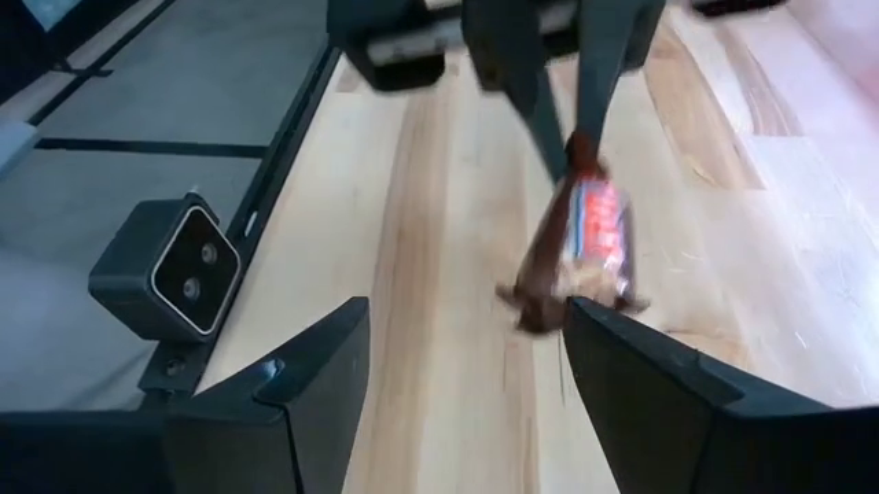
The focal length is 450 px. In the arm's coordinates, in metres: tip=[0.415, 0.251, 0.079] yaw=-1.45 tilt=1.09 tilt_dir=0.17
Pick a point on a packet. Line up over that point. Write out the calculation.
Packet: pixel (578, 265)
Spot straight below the gripper: (486, 436)
Offset right in the image ≈ 0.032 m
Offset up in the image ≈ 0.028 m
Image right, in the arm's axes = (cos(yaw), sin(yaw)) = (cos(-1.45), sin(-1.45)) = (0.121, -0.993)
Image up, in the arm's axes = (-sin(yaw), cos(yaw)) = (0.993, 0.121)
Move = offset right × image right + offset up × image up = 0.032 × (0.121, -0.993) + 0.028 × (0.993, 0.121) = (0.032, -0.028) m
New position = tip + move = (0.415, 0.251) + (0.032, -0.028) = (0.447, 0.223) m
Length of the move = √(0.032² + (-0.028)²) = 0.043 m
Lined up before moving (within 0.02 m)? 0.043 ≥ 0.02, so no
